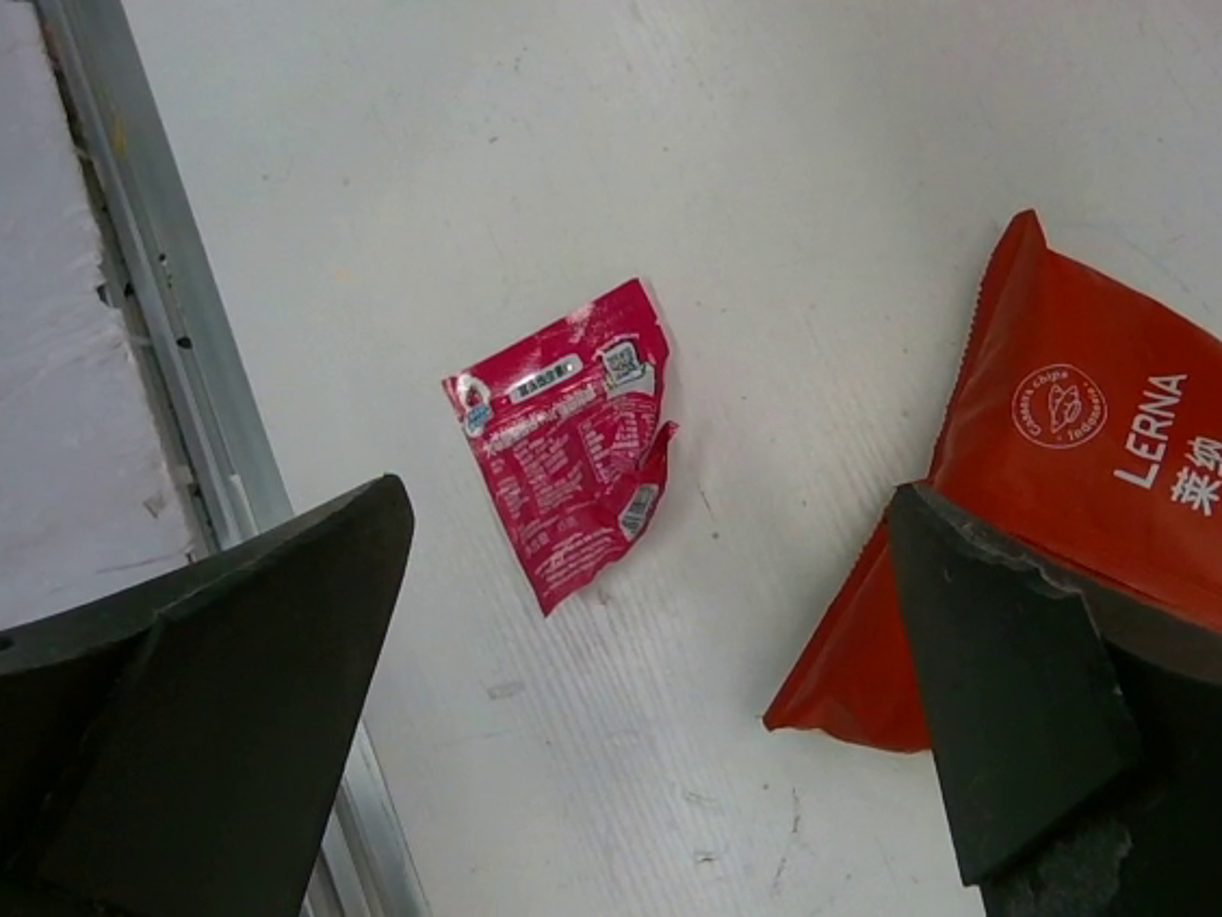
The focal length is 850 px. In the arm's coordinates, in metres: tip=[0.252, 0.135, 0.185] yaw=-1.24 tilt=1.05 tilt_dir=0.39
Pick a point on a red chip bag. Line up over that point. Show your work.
Red chip bag: at (1160, 484)
Going straight down, the gripper lands at: (716, 526)
Offset right in the image ≈ 0.124 m
Offset up in the image ≈ 0.009 m
Image right, in the arm's axes = (cos(yaw), sin(yaw)) = (cos(-1.24), sin(-1.24)) = (0.325, -0.946)
Image up, in the arm's axes = (-sin(yaw), cos(yaw)) = (0.946, 0.325)
Move = offset right · image right + offset up · image up = 0.124 · (0.325, -0.946) + 0.009 · (0.946, 0.325) = (0.049, -0.114) m
New position = tip + move = (0.252, 0.135) + (0.049, -0.114) = (0.301, 0.021) m
Distance to move = √(0.049² + (-0.114)²) = 0.124 m
Lined up before the move (within 0.02 m)? 0.124 ≥ 0.02, so no
